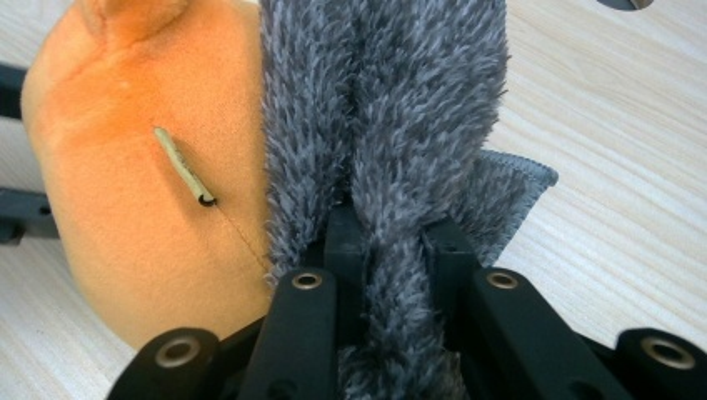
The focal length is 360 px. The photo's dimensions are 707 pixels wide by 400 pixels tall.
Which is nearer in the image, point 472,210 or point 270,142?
point 270,142

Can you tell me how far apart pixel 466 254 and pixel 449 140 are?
0.088 feet

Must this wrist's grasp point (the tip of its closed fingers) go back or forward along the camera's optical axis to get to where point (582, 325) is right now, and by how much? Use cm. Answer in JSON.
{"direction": "forward", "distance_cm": 6.1}

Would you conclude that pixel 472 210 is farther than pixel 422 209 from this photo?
Yes

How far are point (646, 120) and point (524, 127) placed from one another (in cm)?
7.6

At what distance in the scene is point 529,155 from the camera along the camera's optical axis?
0.209 metres

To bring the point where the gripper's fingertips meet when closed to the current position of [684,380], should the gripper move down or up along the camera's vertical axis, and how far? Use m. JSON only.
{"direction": "down", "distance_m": 0.017}

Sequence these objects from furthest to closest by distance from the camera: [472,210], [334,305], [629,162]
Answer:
[629,162] > [472,210] > [334,305]

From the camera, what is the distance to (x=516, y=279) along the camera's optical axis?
0.237ft

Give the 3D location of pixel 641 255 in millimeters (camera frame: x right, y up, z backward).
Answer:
(150, -28, -187)

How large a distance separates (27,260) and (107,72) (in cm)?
14.8

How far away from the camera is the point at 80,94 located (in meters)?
0.103

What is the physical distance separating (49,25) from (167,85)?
244 millimetres

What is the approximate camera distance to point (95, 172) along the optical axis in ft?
0.348

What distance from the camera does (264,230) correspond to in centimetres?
9.6

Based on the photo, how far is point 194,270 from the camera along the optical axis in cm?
9.4

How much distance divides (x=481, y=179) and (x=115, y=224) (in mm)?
115

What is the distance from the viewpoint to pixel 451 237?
8.1 cm

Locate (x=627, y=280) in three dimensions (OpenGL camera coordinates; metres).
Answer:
(0.140, -0.040, -0.182)

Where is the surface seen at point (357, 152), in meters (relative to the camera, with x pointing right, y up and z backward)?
(0.001, 0.012, -0.089)

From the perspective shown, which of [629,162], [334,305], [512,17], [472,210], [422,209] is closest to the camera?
[334,305]

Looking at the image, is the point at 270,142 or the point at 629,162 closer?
the point at 270,142

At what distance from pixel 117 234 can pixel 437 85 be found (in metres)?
0.101

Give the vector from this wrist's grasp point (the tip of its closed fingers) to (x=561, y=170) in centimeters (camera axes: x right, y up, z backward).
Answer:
(11.0, 2.6, -9.3)

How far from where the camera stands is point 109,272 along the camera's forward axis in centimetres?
11.1

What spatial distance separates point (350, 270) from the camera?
0.254ft

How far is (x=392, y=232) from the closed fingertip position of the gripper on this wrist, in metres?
0.028
